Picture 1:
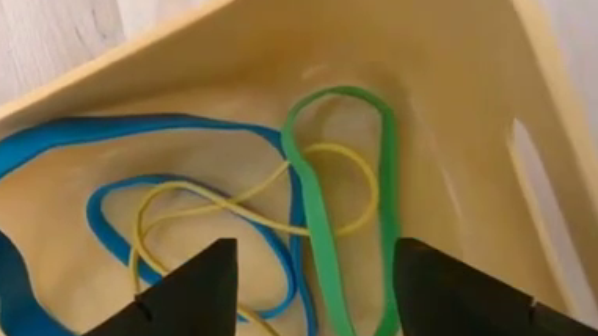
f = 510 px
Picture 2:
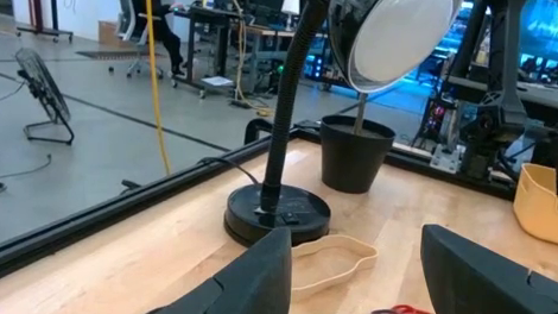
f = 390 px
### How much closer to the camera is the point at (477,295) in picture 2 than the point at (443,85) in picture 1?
6.2 cm

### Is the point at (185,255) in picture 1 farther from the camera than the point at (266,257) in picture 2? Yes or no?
yes

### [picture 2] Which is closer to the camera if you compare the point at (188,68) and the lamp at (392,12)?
the lamp at (392,12)

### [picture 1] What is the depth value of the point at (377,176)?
about 14.8 cm

